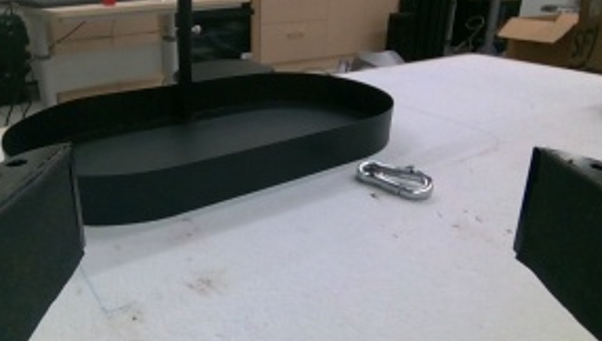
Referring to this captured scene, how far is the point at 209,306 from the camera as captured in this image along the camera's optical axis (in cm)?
19.2

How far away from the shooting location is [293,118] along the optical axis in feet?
1.35

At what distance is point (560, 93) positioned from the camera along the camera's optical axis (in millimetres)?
533

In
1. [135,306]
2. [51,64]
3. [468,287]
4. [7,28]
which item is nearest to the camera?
[135,306]

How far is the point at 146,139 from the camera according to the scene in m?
0.35

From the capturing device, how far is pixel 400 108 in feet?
1.50

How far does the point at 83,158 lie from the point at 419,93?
0.36 m

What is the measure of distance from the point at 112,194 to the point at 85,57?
169.9 centimetres

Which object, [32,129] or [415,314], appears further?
[32,129]

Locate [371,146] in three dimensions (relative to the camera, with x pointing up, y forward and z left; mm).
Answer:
(18, 341, -50)

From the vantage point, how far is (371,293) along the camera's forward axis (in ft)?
0.68

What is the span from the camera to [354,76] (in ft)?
1.86

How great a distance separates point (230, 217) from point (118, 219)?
0.06 metres

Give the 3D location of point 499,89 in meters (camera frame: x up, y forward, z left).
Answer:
(0.093, 0.537, -0.223)

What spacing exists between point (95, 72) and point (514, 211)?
1.80 m

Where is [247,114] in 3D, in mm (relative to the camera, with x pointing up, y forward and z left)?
(51, 414, 50)

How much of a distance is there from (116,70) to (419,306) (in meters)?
1.88

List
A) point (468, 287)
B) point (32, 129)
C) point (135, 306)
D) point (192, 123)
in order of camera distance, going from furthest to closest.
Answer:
point (192, 123) → point (32, 129) → point (468, 287) → point (135, 306)

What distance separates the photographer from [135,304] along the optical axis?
0.19 metres

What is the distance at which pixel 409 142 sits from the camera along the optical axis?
1.227 feet

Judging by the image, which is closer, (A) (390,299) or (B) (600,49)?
(A) (390,299)

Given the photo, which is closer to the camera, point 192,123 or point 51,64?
point 192,123

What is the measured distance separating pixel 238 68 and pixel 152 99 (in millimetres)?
1038
